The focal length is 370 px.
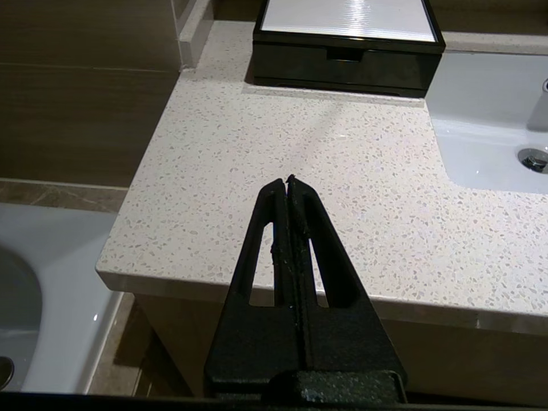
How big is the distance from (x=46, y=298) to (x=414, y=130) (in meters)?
0.553

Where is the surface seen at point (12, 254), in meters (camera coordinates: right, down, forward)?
(-0.444, 0.083, 0.603)

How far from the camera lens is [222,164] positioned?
39.1cm

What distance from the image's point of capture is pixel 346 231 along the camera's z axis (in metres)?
0.338

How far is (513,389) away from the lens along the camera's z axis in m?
0.431

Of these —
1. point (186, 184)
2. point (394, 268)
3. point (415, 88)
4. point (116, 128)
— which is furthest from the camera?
point (116, 128)

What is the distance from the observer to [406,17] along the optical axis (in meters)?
0.468

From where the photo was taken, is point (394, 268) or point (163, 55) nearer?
point (394, 268)

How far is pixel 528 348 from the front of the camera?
1.137 ft

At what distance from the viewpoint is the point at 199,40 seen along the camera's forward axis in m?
0.525

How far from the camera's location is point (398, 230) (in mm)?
339

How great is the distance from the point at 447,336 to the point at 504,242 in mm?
98

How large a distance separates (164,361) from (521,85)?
68.4 cm

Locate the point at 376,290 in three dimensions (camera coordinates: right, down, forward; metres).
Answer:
(0.082, 0.069, 0.302)

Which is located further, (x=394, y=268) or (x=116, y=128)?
(x=116, y=128)

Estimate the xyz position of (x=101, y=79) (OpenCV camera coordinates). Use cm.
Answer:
(-24.8, -18.1, 52.3)

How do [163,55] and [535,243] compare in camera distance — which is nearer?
[535,243]

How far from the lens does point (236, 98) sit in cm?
46.6

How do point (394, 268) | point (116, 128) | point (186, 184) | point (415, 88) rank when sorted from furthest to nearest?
point (116, 128)
point (415, 88)
point (186, 184)
point (394, 268)

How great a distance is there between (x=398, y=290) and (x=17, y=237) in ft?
1.990

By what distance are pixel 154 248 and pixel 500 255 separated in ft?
0.985

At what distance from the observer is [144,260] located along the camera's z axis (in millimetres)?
316

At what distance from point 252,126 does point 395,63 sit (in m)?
0.182
